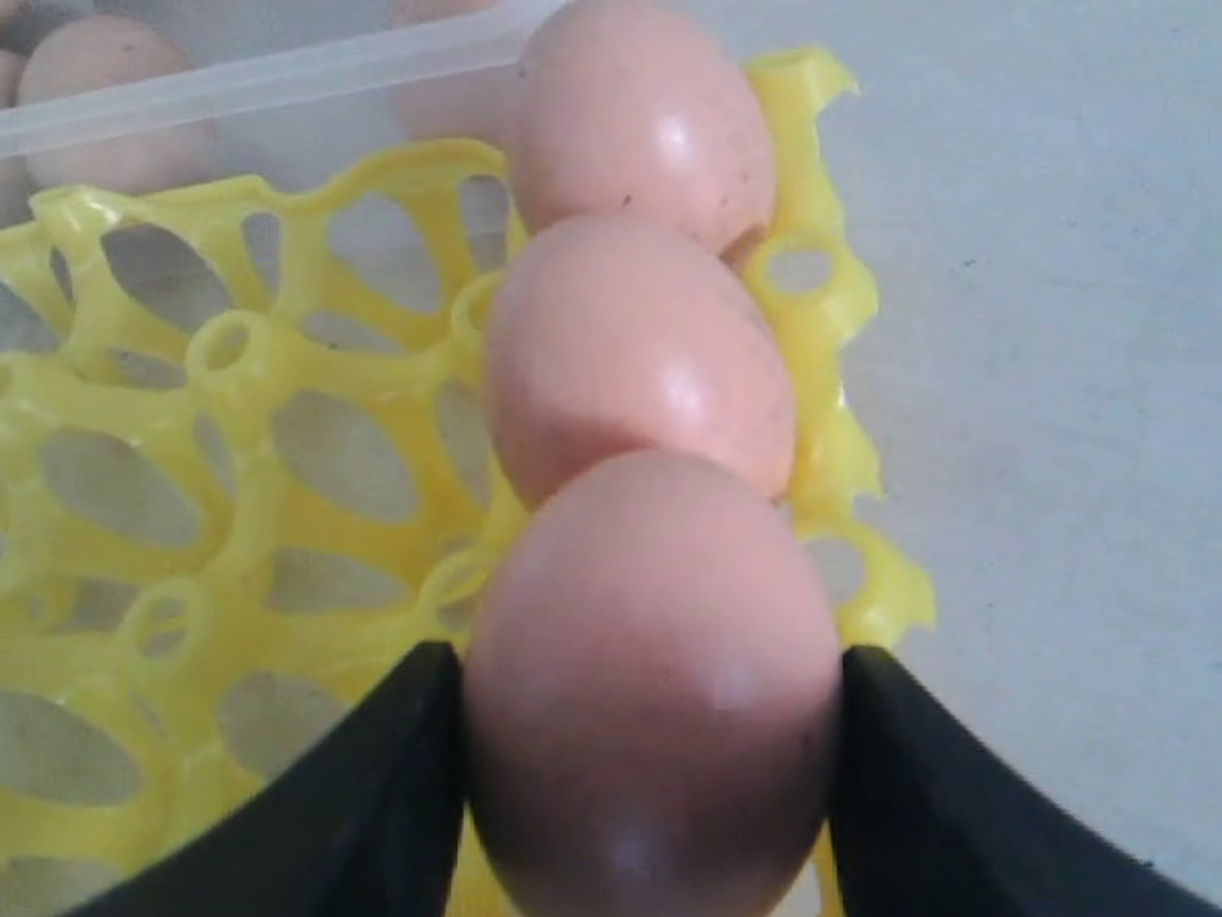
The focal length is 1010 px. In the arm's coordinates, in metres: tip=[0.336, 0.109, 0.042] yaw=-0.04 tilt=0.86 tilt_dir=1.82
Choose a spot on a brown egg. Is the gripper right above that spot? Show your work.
Brown egg: pixel (650, 676)
Going straight down, the gripper lands at: (651, 716)
Gap right in the picture ≈ 0.009 m
Gap up in the picture ≈ -0.003 m
Picture right, in the arm's axes = (cos(yaw), sin(yaw)) = (cos(-0.04), sin(-0.04)) = (0.999, -0.040)
Picture up, in the arm's axes = (-sin(yaw), cos(yaw)) = (0.040, 0.999)
Move = gap right × picture right + gap up × picture up = 0.009 × (0.999, -0.040) + (-0.003) × (0.040, 0.999) = (0.009, -0.003) m
New position = tip + move = (0.336, 0.109) + (0.009, -0.003) = (0.345, 0.106) m
Length of the move = √(0.009² + (-0.003)²) = 0.009 m
Lined up (within 0.02 m)? 0.009 < 0.02, so yes
